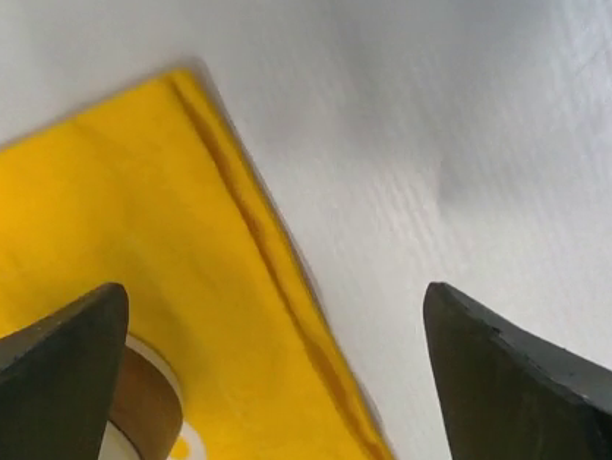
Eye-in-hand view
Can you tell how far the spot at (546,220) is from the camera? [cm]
16.7 centimetres.
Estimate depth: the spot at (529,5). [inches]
5.5 inches.
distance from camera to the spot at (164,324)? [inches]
8.8 inches.
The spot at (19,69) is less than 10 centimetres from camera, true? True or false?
False.
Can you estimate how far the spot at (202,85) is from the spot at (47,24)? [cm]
5.3 centimetres.
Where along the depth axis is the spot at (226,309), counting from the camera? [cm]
21.2 centimetres.
